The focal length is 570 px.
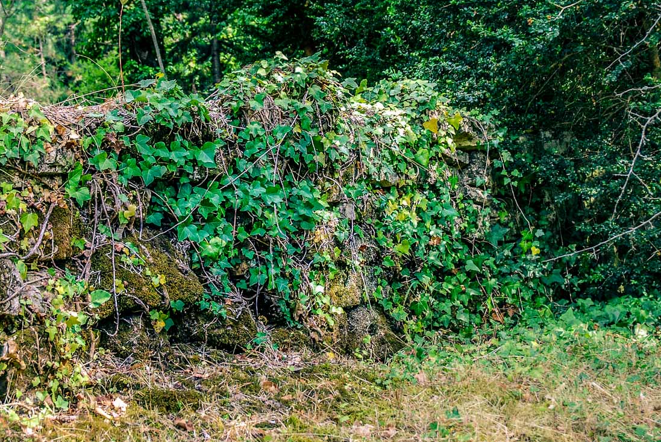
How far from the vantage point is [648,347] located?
13.6 feet

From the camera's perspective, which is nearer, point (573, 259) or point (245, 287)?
point (245, 287)

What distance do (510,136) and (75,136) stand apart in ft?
12.4

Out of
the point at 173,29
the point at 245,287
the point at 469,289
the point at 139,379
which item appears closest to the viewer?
the point at 139,379

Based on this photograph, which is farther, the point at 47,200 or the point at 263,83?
the point at 263,83

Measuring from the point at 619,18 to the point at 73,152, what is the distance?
421 centimetres

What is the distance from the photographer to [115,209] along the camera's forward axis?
3.41 meters

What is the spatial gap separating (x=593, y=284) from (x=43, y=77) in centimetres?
605

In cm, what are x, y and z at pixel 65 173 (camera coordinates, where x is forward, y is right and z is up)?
(325, -158, 28)

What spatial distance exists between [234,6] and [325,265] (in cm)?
717

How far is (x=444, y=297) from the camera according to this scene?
15.5 ft

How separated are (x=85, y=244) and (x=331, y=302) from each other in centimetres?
174

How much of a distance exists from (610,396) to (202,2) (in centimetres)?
957

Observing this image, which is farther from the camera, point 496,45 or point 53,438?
point 496,45

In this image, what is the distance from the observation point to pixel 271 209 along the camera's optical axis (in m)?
3.93

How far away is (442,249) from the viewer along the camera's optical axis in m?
4.70

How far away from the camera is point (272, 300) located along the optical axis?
13.0ft

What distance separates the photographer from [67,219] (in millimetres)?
3214

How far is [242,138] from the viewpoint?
386 centimetres

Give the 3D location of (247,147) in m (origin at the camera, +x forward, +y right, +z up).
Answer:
(3.85, -0.57, 0.50)

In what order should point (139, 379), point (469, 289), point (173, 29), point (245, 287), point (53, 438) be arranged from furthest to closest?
point (173, 29), point (469, 289), point (245, 287), point (139, 379), point (53, 438)

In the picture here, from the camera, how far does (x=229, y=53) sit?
11085 mm

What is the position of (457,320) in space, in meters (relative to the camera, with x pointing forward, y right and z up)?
(4.70, 1.00, -0.79)
